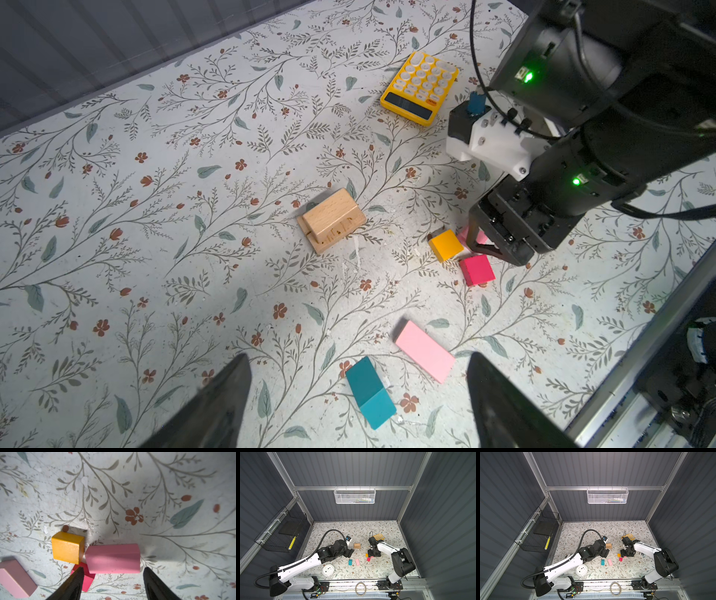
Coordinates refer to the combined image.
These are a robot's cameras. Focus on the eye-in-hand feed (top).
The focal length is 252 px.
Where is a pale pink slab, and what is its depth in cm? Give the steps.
Position in the image: (423, 357)
Edges: (414, 360), (432, 338)
Apparent span = √((432 - 414)² + (360 - 338)²) = 28 px
True span ≈ 3.0 cm
Depth = focal length × true span / apparent span = 252 × 3.0 / 28 = 27.0 cm
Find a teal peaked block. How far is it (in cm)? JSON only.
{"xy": [369, 392], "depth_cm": 24.7}
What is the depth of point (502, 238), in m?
0.235
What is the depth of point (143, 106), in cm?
39.1
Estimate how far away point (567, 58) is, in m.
0.138
